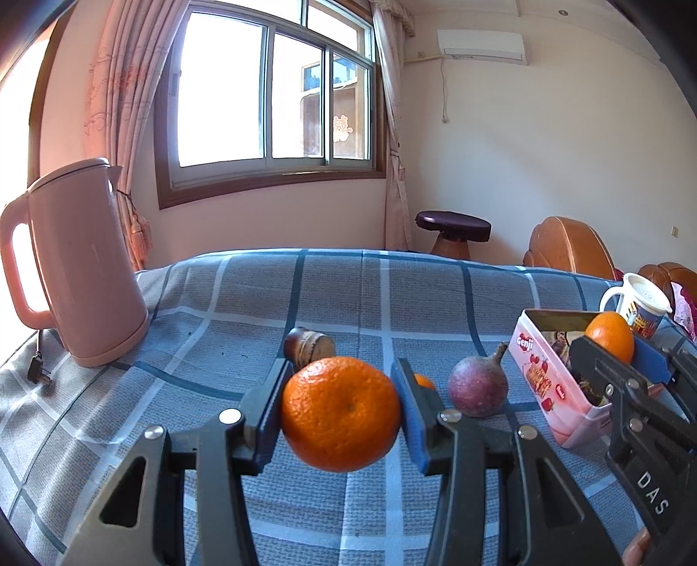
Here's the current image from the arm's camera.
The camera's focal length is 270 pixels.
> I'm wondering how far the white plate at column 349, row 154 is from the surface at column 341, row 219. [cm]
I can't tell, because I don't see any white plate.
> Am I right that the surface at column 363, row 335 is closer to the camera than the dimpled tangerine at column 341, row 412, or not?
nope
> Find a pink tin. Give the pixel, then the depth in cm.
column 545, row 383, 17.7 cm
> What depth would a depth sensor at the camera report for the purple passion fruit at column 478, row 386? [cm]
Roughly 16.6 cm from the viewpoint.
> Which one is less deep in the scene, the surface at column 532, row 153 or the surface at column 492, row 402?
That would be the surface at column 492, row 402.
